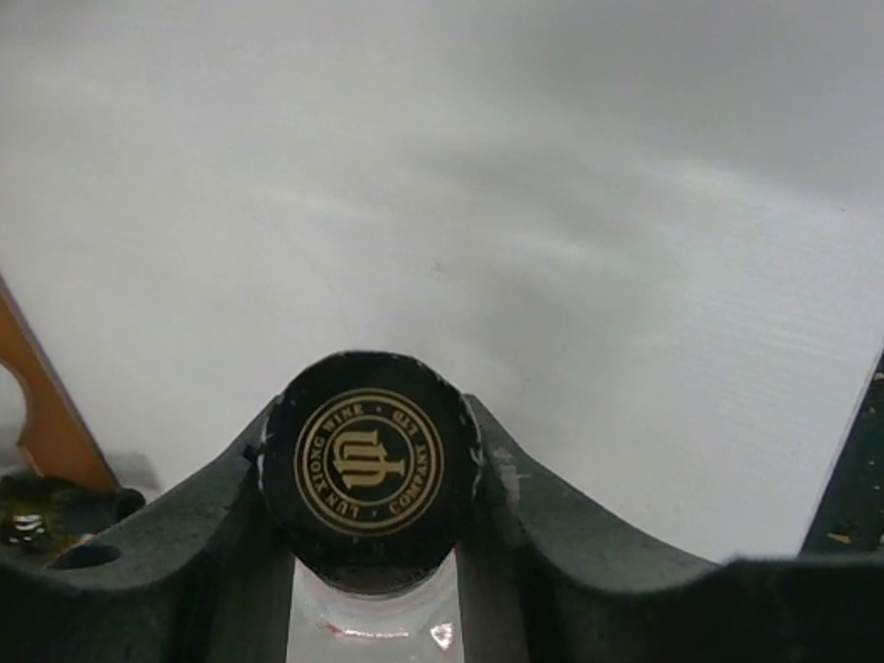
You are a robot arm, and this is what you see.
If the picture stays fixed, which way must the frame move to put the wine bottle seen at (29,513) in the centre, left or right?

Left.

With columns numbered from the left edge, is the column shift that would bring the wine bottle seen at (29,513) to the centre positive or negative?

Positive.

